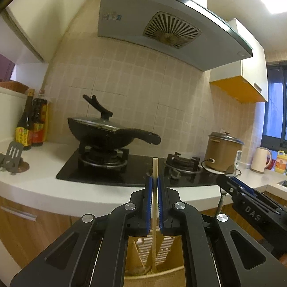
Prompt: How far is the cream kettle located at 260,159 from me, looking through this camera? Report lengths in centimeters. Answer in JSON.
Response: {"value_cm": 90.2}

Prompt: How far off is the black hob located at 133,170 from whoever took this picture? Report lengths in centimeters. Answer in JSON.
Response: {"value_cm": 53.0}

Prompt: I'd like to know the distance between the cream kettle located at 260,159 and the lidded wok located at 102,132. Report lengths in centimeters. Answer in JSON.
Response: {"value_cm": 129.9}

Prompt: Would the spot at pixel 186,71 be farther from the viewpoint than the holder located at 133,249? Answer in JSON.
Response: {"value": true}

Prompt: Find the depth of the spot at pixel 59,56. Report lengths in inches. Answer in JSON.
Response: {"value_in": 25.0}

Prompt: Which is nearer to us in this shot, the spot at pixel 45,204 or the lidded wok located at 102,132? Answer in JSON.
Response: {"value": "spot at pixel 45,204"}

